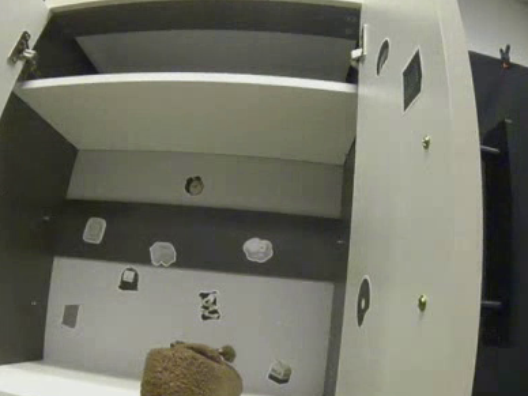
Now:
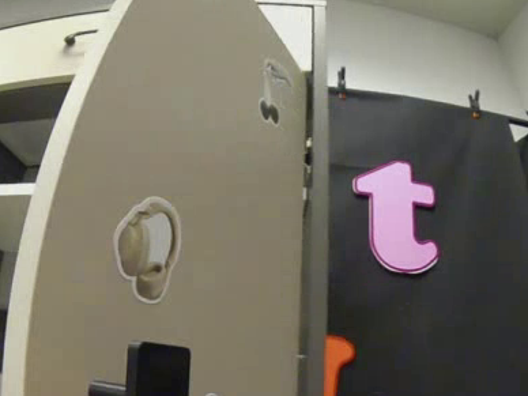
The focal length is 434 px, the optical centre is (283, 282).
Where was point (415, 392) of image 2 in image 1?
hidden
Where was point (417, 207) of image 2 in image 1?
hidden
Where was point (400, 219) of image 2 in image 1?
hidden
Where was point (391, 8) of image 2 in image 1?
out of view
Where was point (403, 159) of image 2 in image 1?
hidden
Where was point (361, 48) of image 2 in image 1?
hidden
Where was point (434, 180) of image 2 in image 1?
hidden
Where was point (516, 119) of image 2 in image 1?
out of view
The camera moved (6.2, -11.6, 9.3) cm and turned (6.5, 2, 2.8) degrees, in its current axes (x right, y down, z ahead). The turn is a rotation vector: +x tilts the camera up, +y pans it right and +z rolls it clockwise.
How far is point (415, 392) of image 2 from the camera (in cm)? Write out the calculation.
In image 1: hidden, so can't triangulate
Depth by eye ≈ 78.8 cm
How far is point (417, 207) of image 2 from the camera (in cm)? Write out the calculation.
In image 1: hidden, so can't triangulate
Depth by eye ≈ 91.3 cm
